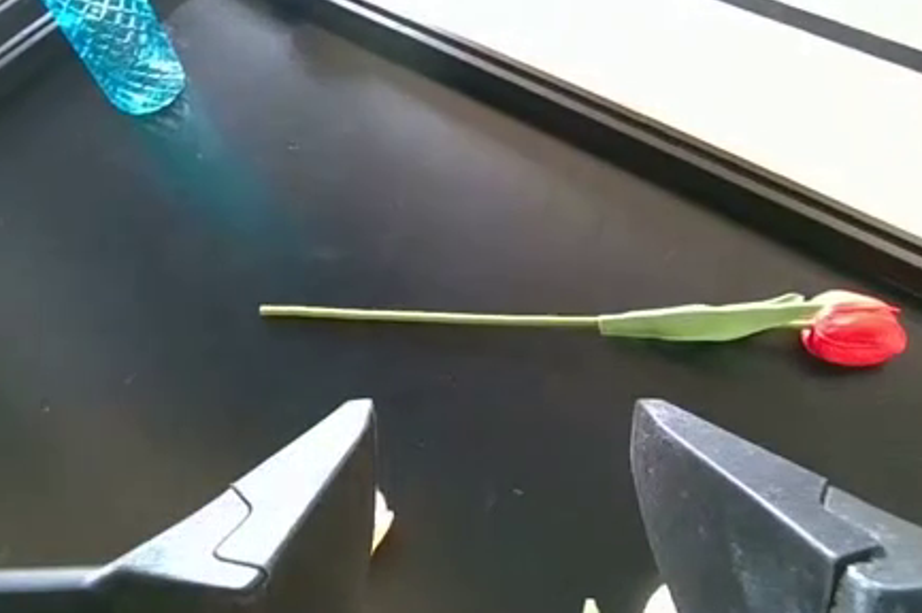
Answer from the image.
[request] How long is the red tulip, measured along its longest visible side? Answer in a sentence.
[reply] It comes to about 0.049 m.
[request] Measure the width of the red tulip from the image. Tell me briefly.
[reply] Close to 0.032 m.
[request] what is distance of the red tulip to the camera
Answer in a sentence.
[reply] The red tulip sits about 0.336 m away.
